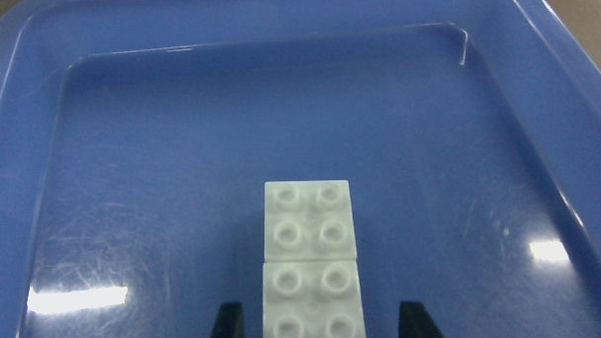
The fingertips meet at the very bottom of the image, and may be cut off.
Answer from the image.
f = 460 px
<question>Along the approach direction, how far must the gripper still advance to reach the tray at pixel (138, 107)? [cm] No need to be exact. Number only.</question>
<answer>7</answer>
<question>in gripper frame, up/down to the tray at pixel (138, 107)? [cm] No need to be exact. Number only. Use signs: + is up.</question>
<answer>+8</answer>
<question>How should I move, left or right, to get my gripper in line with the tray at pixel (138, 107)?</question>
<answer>left</answer>
